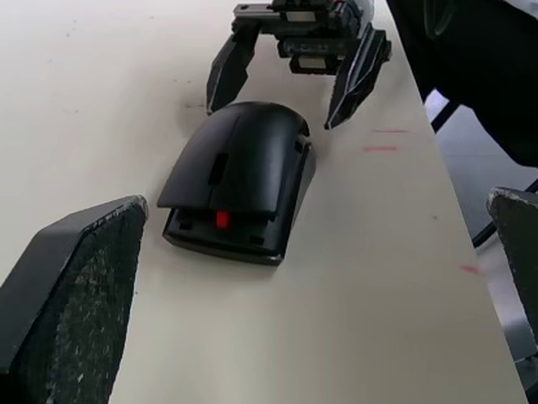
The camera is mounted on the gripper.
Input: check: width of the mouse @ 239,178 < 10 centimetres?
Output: Yes.
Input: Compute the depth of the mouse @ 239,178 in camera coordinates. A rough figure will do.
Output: About 0.23 metres.
